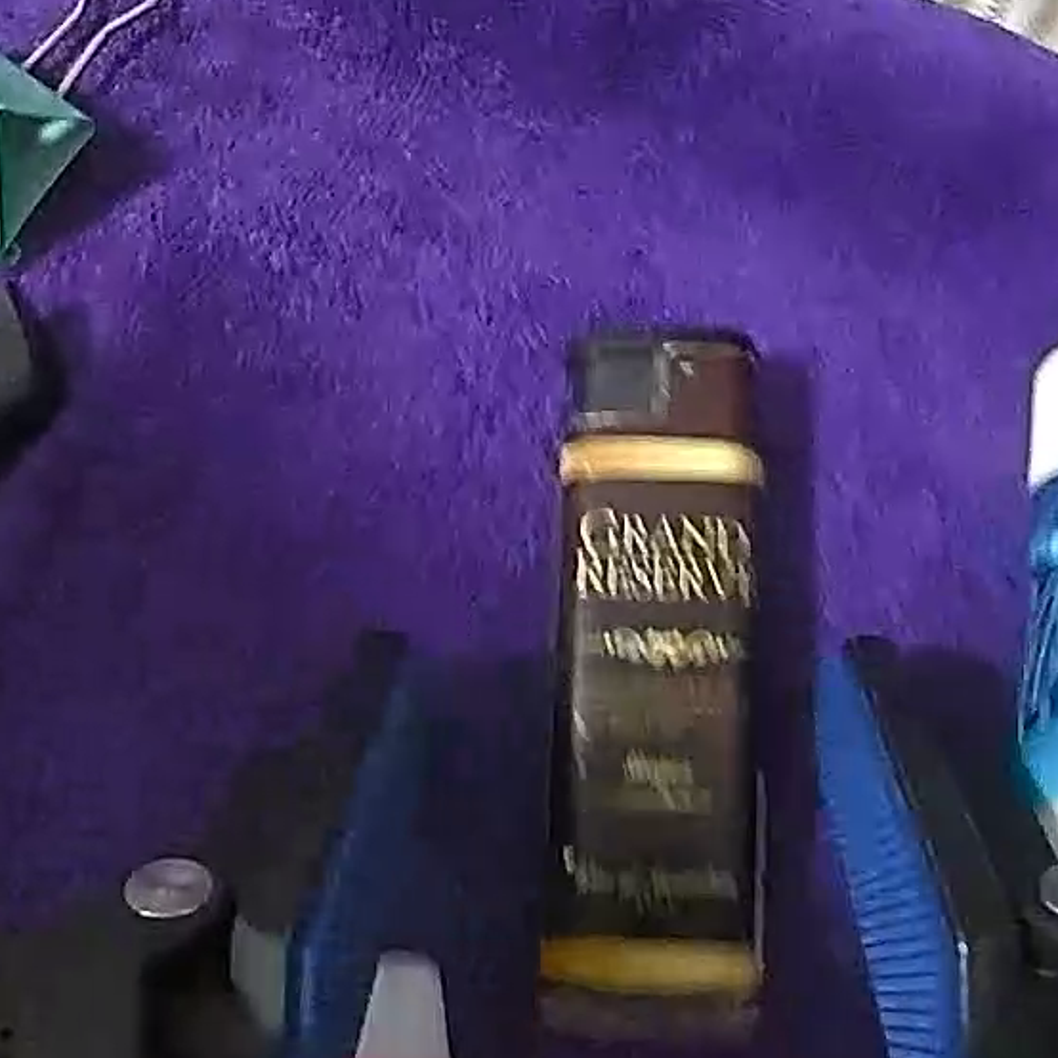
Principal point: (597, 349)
**Question:** Tell me the x, y and z of the brown bar as seen from the camera, in centimetres, with x right, y down, z forward.
**Answer:** [0.4, 3.2, 11.9]

